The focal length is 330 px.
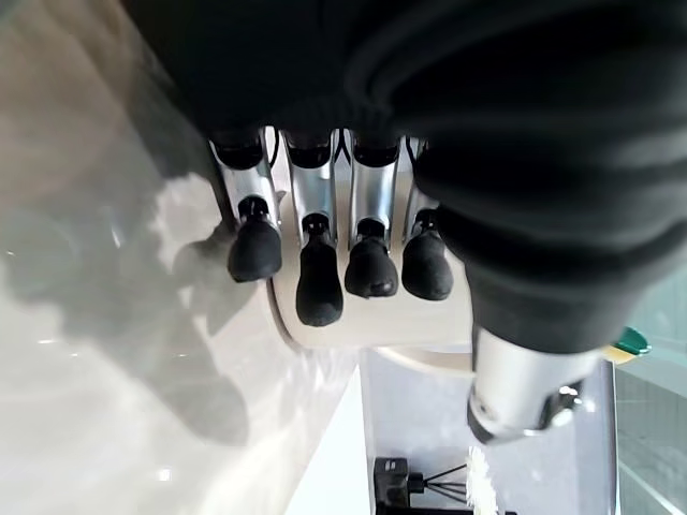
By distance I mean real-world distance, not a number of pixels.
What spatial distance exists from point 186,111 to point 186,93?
0.033 metres

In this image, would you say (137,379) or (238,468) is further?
(238,468)

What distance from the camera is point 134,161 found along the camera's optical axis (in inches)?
3.26

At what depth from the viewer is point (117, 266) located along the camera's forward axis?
78mm

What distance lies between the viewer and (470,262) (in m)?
0.072

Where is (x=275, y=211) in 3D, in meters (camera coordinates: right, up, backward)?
(-0.029, 0.025, -0.127)

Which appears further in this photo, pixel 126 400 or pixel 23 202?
pixel 126 400

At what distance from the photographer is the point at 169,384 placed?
96 mm

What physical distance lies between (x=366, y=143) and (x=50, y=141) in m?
0.078

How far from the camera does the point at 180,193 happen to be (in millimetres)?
101

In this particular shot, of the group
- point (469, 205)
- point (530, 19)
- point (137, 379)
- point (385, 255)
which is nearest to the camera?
point (530, 19)

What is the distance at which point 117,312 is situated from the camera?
0.255 feet

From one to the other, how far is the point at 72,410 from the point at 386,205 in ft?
0.366

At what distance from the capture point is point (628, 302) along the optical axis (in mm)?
62

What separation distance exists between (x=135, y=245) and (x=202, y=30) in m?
0.051

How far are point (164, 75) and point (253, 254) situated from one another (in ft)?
0.181

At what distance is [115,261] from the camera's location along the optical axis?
0.253 feet

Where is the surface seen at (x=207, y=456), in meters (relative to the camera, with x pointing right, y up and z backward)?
(-0.049, -0.061, -0.115)

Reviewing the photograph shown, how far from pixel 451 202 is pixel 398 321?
0.123 metres

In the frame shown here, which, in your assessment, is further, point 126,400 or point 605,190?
point 126,400

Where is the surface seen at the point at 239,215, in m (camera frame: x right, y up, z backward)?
(-0.040, 0.023, -0.122)

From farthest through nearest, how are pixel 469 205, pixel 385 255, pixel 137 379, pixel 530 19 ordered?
pixel 385 255 → pixel 137 379 → pixel 469 205 → pixel 530 19

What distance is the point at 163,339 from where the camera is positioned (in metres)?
0.093
